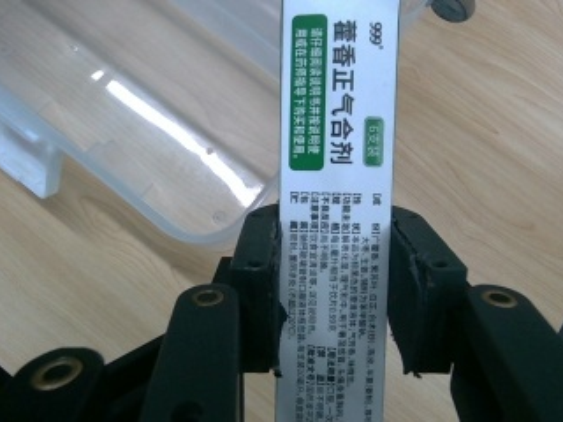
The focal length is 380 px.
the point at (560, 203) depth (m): 0.34
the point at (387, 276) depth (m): 0.09
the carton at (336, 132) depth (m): 0.09
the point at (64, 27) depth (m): 0.36
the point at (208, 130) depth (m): 0.34
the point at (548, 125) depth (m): 0.36
